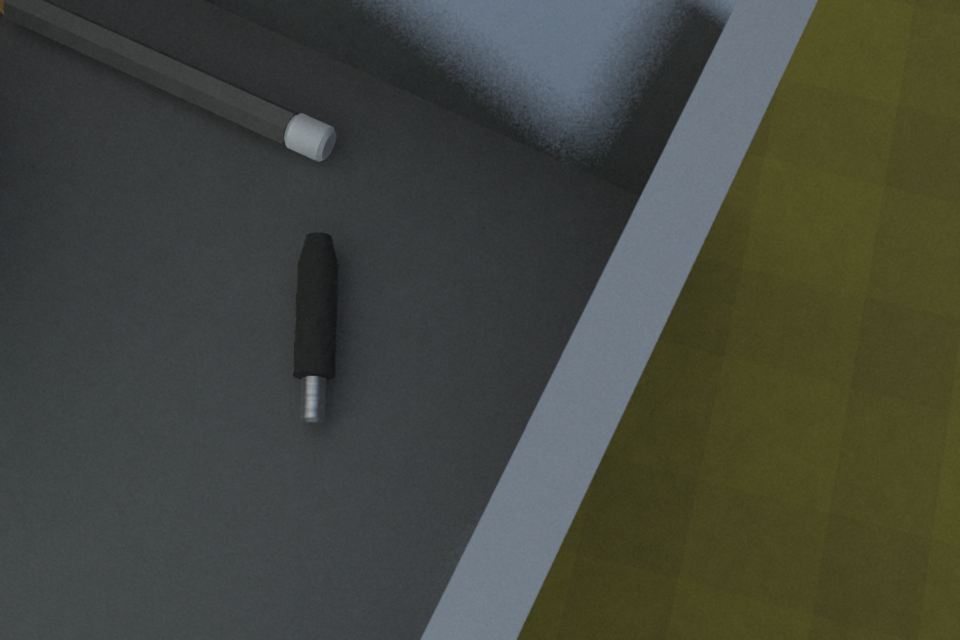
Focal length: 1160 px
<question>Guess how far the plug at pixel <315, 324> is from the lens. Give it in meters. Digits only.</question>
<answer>0.256</answer>
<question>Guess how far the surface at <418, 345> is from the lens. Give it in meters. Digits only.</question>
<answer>0.265</answer>
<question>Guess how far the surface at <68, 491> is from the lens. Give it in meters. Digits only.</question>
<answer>0.254</answer>
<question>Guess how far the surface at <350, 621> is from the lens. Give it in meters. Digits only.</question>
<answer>0.246</answer>
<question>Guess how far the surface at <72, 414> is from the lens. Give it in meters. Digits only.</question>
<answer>0.259</answer>
